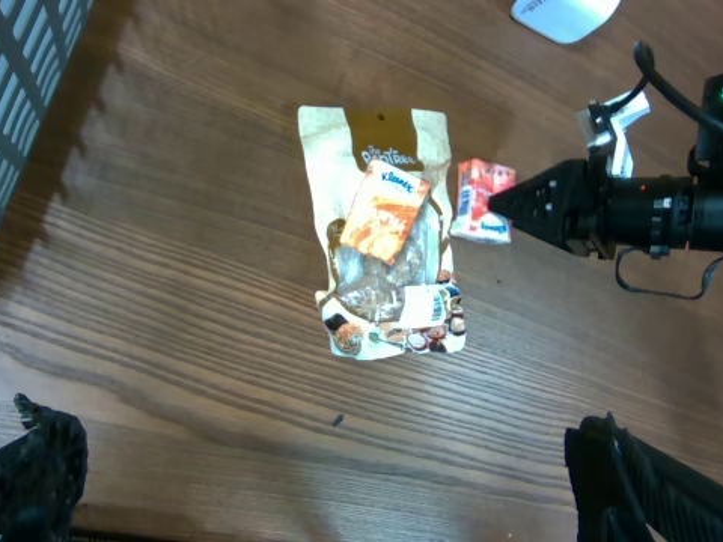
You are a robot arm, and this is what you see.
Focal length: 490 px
| side shift to align with the packet near [390, 301] | 0.053 m right. |
| the packet near [390, 301] forward distance from tips along the gripper's pointing direction | 0.305 m. |
